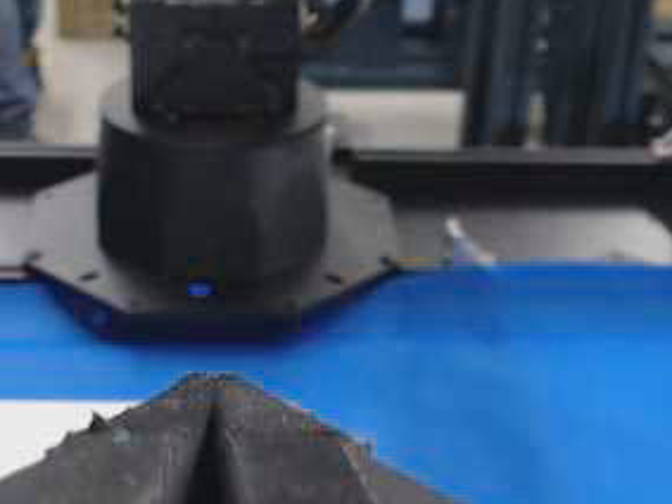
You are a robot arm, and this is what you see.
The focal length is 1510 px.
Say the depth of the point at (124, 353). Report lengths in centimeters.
roughly 72.6 centimetres
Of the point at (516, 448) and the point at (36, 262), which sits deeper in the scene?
the point at (36, 262)
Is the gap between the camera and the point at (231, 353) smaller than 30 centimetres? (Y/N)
N
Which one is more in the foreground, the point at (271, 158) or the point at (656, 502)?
the point at (656, 502)
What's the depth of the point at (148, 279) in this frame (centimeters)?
roughly 75.2 centimetres
